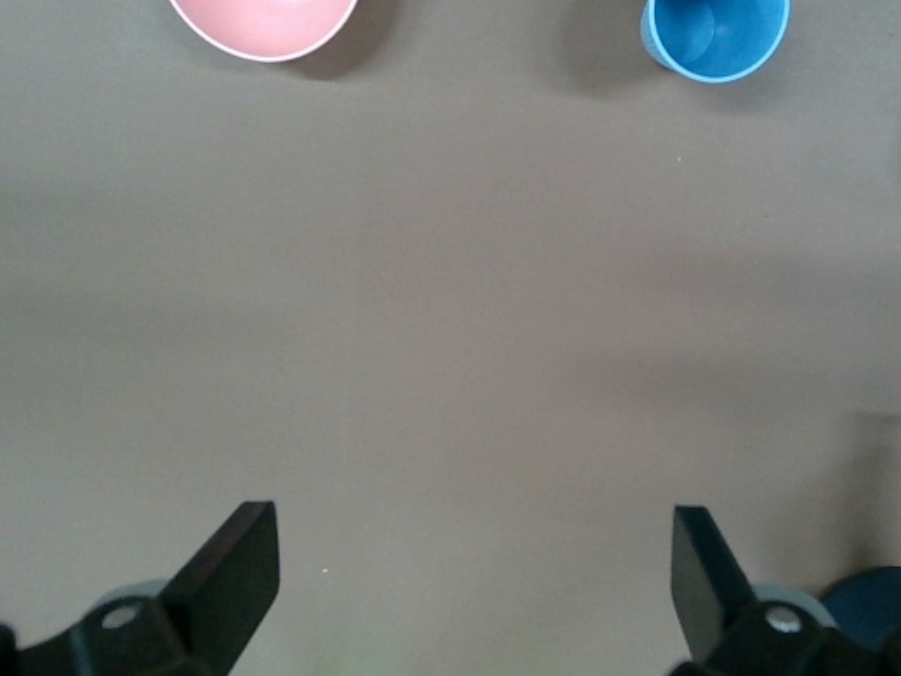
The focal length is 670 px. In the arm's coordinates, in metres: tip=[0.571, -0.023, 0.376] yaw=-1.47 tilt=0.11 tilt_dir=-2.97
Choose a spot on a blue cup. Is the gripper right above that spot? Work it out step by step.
Blue cup: at (717, 4)
Spot straight below the gripper: (503, 241)
Error right in the picture: about 0.157 m
Error up in the picture: about 0.174 m
Picture right, in the arm's axes = (cos(yaw), sin(yaw)) = (cos(-1.47), sin(-1.47)) = (0.101, -0.995)
Picture up, in the arm's axes = (-sin(yaw), cos(yaw)) = (0.995, 0.101)
Move = error right * picture right + error up * picture up = 0.157 * (0.101, -0.995) + 0.174 * (0.995, 0.101) = (0.189, -0.139) m
Goal = tip + move = (0.571, -0.023) + (0.189, -0.139) = (0.760, -0.162) m
Length of the move = sqrt(0.189^2 + (-0.139)^2) = 0.235 m
Lined up (within 0.02 m)? 0.235 >= 0.02, so no
